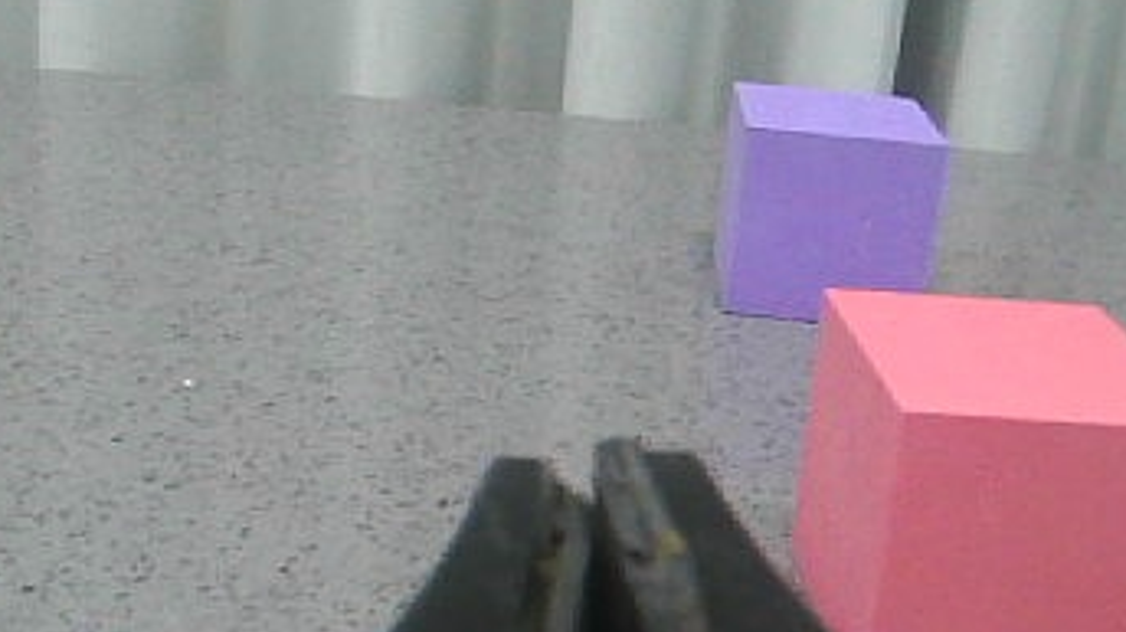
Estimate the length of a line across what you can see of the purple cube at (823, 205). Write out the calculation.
Physical size ≈ 6.5 cm
Endpoints: (724, 197), (940, 215)
Size in the image = √((940 − 724)² + (215 − 197)²) = 217 px
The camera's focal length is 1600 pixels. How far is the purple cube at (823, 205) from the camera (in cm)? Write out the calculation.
Distance = focal length × physical size ÷ size in the image = 1600 × 6.5 ÷ 217 = 47.9 cm
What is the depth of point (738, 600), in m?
0.094
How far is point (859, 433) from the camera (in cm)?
30.7
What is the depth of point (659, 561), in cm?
10.0
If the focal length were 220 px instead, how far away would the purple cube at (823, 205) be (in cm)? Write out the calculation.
Distance = focal length × physical size ÷ size in the image = 220 × 6.5 ÷ 217 = 6.6 cm
